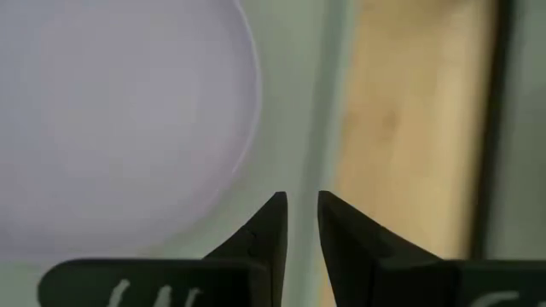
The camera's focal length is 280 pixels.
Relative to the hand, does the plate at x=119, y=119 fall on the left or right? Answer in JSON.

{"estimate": "left"}

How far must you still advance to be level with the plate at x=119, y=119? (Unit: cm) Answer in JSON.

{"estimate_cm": 12.3}

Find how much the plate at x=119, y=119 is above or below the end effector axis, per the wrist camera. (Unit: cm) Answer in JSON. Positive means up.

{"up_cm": 0.5}

